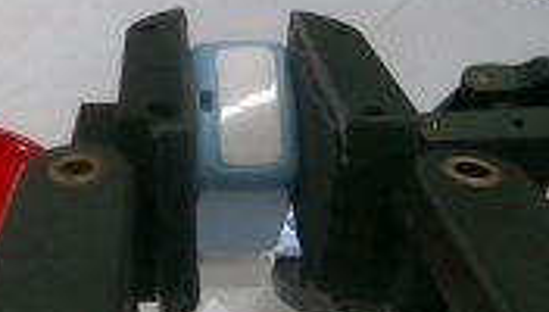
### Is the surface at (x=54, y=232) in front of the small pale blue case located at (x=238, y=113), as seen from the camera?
yes

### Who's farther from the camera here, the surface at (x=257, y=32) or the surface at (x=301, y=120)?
the surface at (x=257, y=32)

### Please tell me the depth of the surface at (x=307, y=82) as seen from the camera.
approximately 0.100 m

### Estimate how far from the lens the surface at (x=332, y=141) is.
approximately 0.088 m

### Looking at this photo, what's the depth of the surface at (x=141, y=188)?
approximately 0.085 m

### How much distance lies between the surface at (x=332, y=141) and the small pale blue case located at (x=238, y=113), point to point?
approximately 0.019 m

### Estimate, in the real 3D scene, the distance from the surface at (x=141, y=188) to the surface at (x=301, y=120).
approximately 0.028 m

